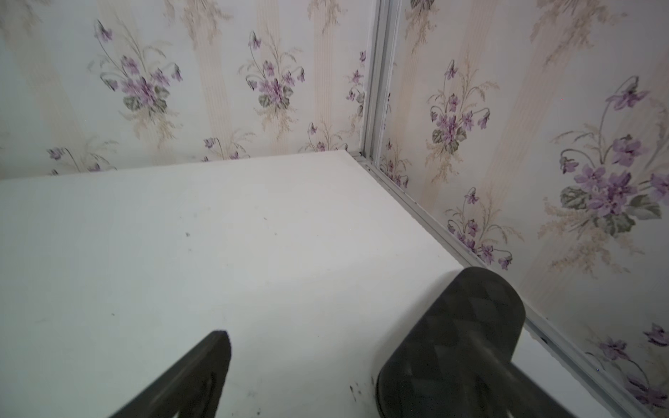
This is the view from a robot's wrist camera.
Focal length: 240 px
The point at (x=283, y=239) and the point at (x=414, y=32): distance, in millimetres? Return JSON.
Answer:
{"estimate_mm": 417}
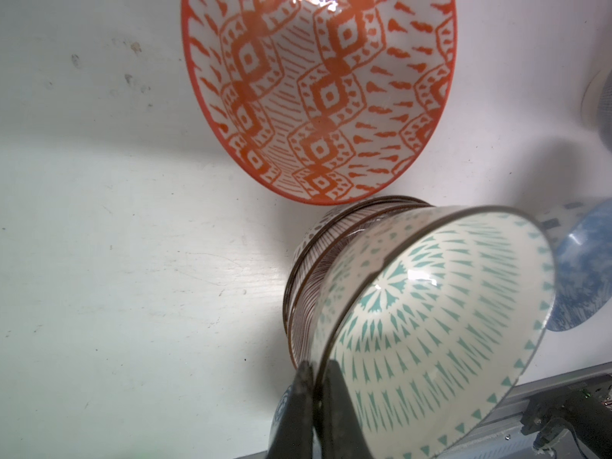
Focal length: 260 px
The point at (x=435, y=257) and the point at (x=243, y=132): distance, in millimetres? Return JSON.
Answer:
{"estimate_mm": 115}
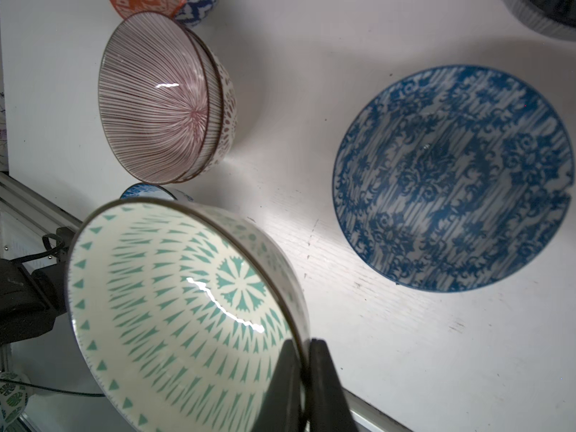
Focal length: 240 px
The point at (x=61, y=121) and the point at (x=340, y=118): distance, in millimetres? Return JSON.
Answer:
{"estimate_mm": 406}
